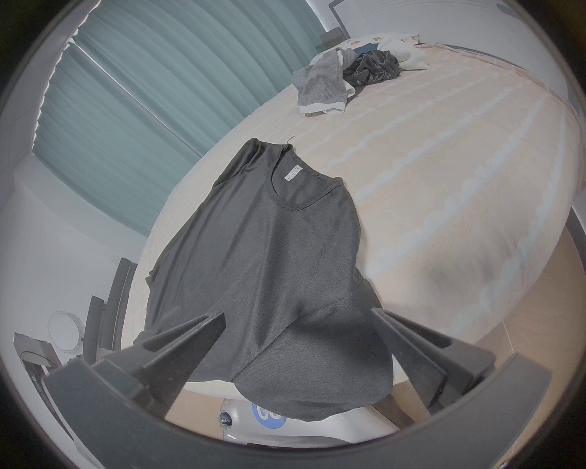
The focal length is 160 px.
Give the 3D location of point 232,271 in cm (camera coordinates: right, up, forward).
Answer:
(-8.8, -5.4, 22.0)

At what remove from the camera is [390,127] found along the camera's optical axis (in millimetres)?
189

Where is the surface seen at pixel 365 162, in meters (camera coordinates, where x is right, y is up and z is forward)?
(0.093, 0.093, 0.184)

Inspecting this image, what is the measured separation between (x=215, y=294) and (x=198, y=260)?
0.113m

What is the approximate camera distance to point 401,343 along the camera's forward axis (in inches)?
2.22

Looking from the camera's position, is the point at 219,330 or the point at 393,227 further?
the point at 393,227

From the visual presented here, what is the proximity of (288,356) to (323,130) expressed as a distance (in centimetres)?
35.6

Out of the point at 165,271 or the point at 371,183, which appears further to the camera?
the point at 165,271

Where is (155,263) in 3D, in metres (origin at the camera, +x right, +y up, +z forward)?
(-0.546, -0.114, 0.499)

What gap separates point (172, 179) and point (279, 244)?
1.952 m

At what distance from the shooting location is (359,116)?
0.243m

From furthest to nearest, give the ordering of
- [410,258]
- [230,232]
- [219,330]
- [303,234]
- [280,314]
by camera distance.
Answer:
[230,232] > [303,234] > [280,314] > [410,258] > [219,330]

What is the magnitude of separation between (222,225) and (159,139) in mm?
1695

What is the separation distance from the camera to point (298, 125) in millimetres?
355

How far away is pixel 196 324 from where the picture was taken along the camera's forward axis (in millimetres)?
67

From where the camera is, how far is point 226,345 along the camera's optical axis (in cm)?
15.8

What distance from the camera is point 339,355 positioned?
0.327ft

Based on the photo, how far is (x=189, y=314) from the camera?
228 millimetres

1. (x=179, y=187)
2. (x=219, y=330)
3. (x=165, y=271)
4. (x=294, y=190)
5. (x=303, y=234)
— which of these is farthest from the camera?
(x=179, y=187)

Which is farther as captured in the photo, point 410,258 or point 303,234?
point 303,234

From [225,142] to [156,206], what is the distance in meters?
1.606

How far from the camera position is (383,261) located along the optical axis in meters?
0.121

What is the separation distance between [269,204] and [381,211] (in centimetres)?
16.0
